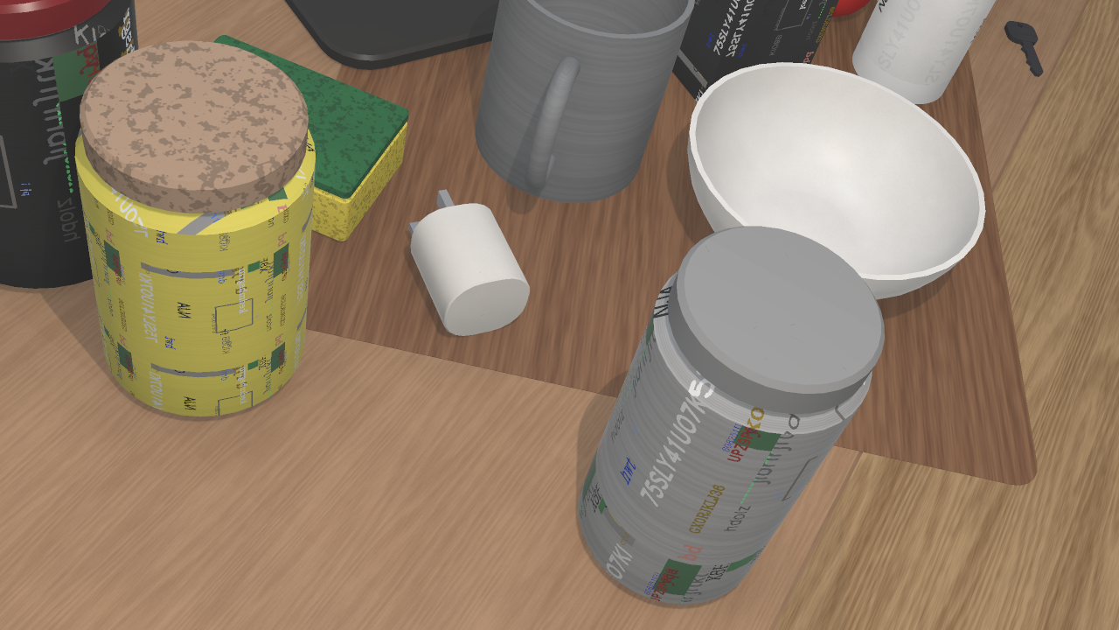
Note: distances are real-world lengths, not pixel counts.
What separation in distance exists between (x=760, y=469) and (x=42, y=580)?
261 millimetres

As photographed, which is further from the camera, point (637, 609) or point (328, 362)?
point (328, 362)

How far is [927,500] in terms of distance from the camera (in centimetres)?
156.6

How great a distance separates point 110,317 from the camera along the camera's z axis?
1.495ft

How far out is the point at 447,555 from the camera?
47.5 cm

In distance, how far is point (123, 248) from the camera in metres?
0.42

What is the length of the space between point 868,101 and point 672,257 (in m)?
0.14

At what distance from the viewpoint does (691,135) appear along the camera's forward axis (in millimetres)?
584

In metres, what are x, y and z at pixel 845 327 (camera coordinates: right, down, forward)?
(0.093, 0.004, 0.391)

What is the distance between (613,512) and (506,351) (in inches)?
4.56

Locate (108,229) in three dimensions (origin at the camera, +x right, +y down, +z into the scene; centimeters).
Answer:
(-15.5, -2.9, 41.3)

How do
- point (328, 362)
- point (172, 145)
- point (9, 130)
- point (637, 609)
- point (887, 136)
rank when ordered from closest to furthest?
point (172, 145) → point (9, 130) → point (637, 609) → point (328, 362) → point (887, 136)

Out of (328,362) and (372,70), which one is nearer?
(328,362)

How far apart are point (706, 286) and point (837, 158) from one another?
0.967 ft

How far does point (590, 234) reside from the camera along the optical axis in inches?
23.74

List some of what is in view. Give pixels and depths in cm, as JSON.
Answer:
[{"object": "mug", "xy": [595, 85], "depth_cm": 55.5}, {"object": "key", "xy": [1027, 43], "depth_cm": 78.9}]

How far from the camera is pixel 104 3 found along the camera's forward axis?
0.44 meters

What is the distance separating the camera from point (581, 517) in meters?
0.49
